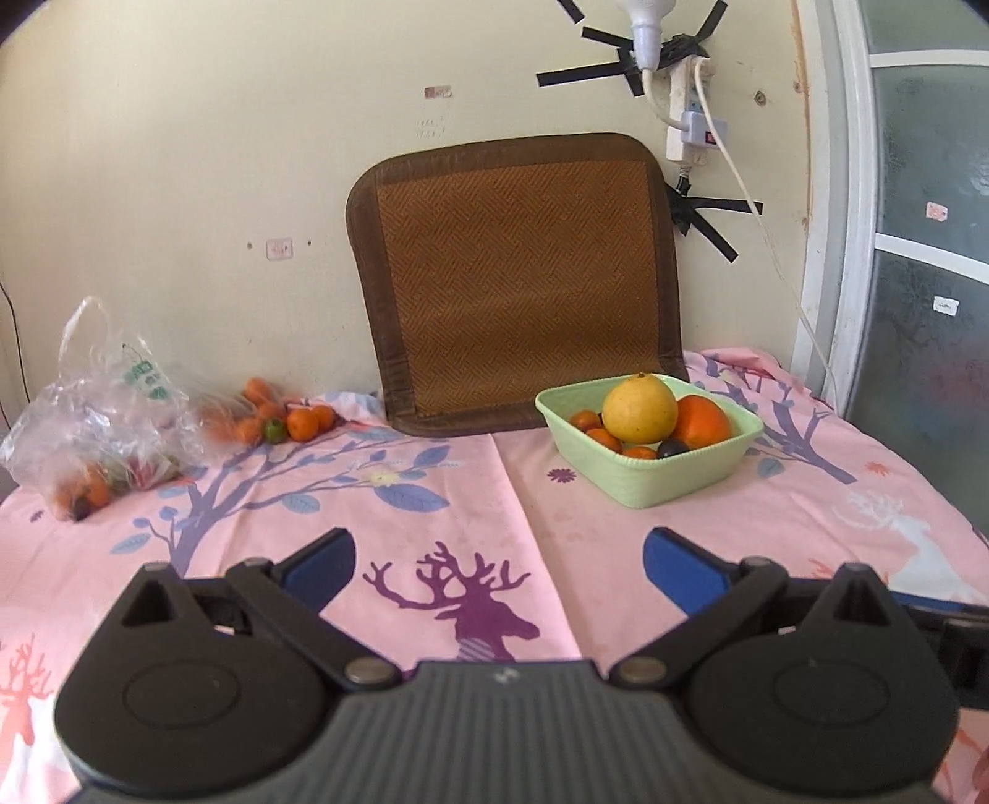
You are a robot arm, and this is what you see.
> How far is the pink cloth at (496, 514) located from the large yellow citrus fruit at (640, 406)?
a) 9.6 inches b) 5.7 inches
b
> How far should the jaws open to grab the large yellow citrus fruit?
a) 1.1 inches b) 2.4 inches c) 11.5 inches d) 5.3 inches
b
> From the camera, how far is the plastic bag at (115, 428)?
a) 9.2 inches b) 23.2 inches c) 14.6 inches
c
